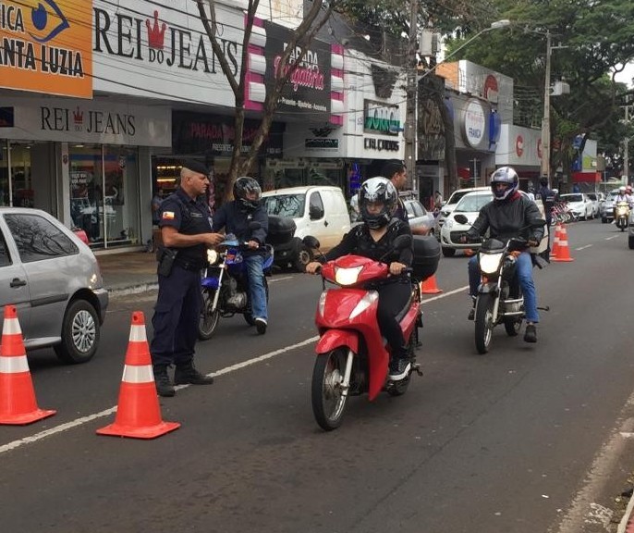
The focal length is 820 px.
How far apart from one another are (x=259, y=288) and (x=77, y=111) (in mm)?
10794

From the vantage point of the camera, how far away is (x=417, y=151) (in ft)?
117

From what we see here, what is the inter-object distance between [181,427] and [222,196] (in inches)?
783

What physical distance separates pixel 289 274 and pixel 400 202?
9998 millimetres

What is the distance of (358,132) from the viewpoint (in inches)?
1156

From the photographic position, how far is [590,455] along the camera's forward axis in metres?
5.41

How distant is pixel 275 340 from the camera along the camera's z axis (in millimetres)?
9492

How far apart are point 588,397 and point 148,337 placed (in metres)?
5.11

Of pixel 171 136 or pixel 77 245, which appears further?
pixel 171 136

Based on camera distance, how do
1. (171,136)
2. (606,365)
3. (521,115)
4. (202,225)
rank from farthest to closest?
(521,115)
(171,136)
(606,365)
(202,225)

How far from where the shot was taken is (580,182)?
7044cm

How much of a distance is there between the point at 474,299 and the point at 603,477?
4.19m

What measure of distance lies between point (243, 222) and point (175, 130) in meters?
13.7

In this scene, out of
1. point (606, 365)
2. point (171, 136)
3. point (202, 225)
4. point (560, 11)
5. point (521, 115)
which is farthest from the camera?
point (521, 115)

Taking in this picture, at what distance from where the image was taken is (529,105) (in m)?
52.0

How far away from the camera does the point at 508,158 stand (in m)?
46.9

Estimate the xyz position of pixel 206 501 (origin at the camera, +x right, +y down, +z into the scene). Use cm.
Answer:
(-61, 129, 454)

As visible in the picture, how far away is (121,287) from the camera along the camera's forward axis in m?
14.6

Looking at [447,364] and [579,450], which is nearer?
[579,450]

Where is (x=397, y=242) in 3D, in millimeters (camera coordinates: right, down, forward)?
(618, -180, 6285)

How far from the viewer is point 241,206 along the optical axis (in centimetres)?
959

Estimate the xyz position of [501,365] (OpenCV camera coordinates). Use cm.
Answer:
(181, 98, 809)
